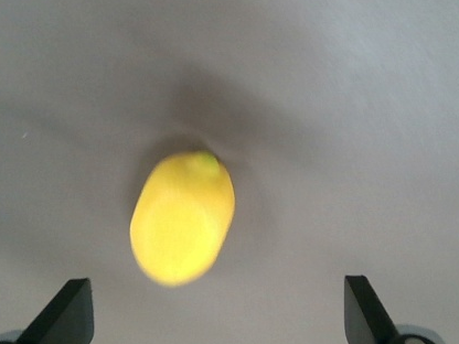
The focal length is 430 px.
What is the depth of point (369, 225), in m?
0.296
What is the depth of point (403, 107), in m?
0.273
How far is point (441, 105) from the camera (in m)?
0.271
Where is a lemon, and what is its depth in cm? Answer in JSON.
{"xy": [183, 212], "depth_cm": 24.4}
